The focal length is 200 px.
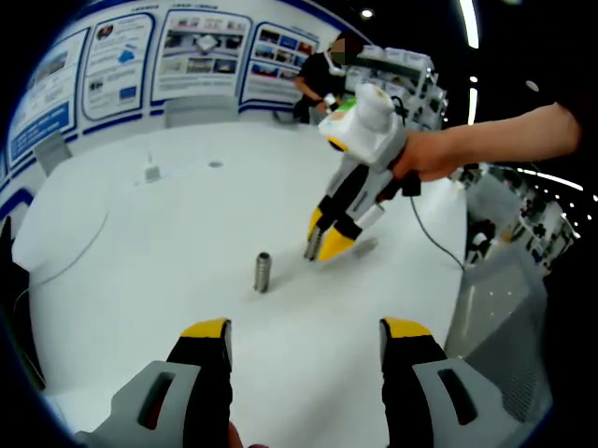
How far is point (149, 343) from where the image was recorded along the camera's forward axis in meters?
0.129

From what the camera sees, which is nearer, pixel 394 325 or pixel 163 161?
pixel 394 325

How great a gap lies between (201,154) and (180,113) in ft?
1.695

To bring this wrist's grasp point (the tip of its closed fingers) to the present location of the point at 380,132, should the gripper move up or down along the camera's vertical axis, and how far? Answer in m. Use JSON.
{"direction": "up", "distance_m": 0.148}

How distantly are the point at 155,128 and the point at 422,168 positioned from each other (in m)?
2.184

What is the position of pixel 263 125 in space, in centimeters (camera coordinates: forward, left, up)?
(97.4, 21.8, 56.9)

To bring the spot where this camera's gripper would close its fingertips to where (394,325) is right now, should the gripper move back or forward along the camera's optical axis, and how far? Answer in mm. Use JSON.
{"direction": "back", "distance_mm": 27}

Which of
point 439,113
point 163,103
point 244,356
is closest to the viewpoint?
point 244,356

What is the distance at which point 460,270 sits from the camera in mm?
338

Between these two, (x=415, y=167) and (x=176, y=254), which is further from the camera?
(x=176, y=254)

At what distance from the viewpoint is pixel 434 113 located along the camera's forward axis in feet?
7.537

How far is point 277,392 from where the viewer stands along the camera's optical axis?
13.4 cm

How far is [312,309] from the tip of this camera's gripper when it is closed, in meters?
0.107

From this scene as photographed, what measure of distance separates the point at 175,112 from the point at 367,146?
99.2cm

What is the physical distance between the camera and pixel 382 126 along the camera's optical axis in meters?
0.153

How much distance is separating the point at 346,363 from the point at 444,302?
0.214 metres

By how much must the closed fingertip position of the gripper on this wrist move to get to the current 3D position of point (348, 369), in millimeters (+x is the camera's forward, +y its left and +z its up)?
(48, -43, -87)

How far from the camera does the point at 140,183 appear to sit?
325 mm

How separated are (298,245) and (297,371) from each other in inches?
7.04

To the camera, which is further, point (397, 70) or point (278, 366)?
point (397, 70)

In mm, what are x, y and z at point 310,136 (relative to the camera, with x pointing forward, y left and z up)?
(942, -41, 472)

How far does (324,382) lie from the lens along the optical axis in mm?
150

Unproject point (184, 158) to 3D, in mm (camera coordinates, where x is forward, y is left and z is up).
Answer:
(456, 328, 196)

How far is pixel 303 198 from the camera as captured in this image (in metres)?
0.410

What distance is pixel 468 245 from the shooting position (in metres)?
0.793

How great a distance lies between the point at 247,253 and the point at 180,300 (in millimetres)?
110

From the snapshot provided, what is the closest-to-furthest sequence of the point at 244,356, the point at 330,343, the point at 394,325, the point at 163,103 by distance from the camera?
the point at 394,325 < the point at 244,356 < the point at 330,343 < the point at 163,103
